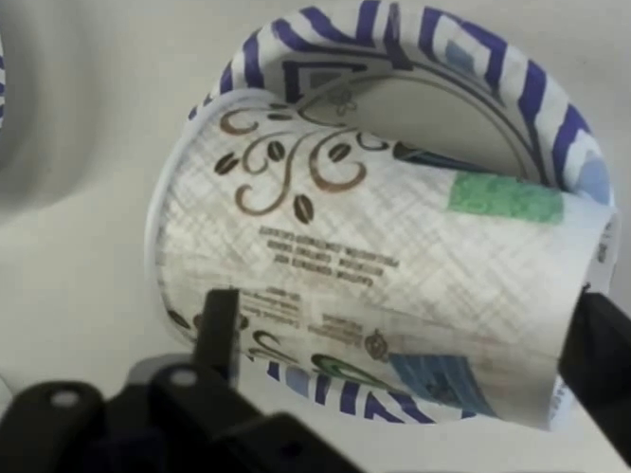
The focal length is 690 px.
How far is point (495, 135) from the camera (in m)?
0.233
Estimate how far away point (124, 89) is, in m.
0.285
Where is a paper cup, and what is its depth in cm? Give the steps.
Location: (405, 266)
Edges: (156, 193), (566, 329)
Size in the image = √((566 - 156)² + (329 - 193)²) = 432 px
True size ≈ 11.1 cm
Depth = focal length × true size / size in the image = 690 × 11.1 / 432 = 17.7 cm
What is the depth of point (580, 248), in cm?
15.5
